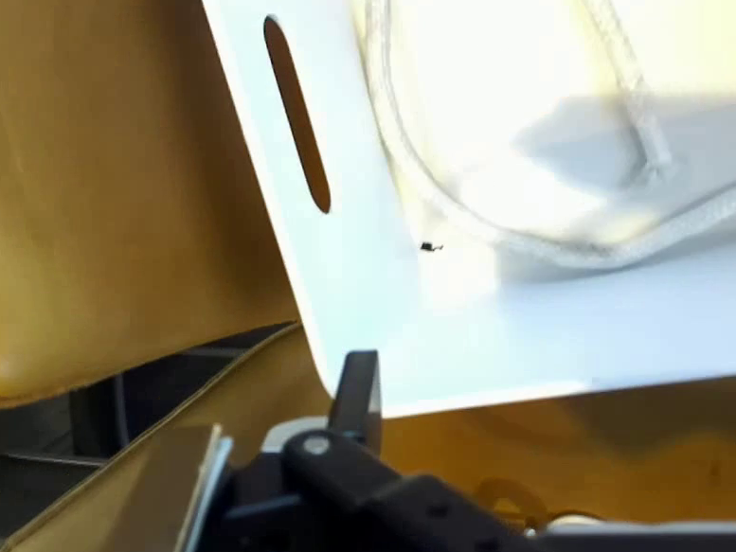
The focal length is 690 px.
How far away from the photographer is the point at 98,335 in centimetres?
31.7

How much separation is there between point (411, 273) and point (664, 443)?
0.697ft

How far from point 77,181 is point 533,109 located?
25.8 cm

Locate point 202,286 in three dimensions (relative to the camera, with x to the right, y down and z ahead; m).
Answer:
(-0.083, 0.006, 0.366)

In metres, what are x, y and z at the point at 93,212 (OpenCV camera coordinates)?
(-0.118, -0.027, 0.319)

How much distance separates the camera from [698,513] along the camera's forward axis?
469mm

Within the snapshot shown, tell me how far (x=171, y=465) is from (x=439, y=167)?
365mm

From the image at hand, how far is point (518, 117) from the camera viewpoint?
1.408 ft

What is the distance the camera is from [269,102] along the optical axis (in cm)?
33.3

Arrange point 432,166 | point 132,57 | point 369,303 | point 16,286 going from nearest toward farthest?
point 16,286, point 132,57, point 369,303, point 432,166

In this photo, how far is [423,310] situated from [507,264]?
0.210ft

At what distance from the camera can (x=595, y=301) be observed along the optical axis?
15.53 inches

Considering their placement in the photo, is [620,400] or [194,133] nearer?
[194,133]

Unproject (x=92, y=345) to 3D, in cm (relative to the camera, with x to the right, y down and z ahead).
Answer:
(-11.7, 3.0, 31.4)

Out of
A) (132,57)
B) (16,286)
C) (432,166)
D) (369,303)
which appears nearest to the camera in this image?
(16,286)

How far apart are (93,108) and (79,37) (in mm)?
29

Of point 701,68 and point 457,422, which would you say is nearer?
point 701,68

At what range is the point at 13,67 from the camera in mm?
294

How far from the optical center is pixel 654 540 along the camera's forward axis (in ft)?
0.289

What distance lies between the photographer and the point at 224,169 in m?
0.385

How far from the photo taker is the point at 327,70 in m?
0.402

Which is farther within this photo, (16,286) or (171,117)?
(171,117)

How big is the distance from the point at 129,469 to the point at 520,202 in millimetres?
276
